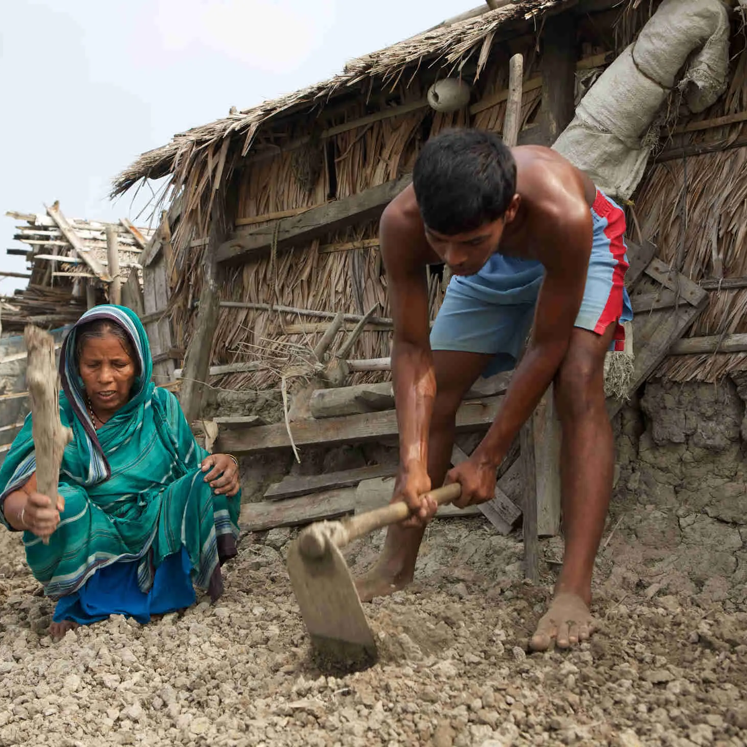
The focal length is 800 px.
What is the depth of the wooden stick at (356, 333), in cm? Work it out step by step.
Endpoints: (377, 302), (340, 359)
Actual size: about 34.9 cm
Apparent size = sqrt((377 - 340)^2 + (359 - 302)^2) = 68 px
Depth = focal length * actual size / apparent size = 800 * 34.9 / 68 = 410.6 cm
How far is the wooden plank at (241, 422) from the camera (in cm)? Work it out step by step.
Endpoints: (215, 423), (262, 420)
Actual size: about 25.0 cm
Apparent size = sqrt((262 - 215)^2 + (423 - 420)^2) = 47 px
Depth = focal length * actual size / apparent size = 800 * 25.0 / 47 = 425.5 cm
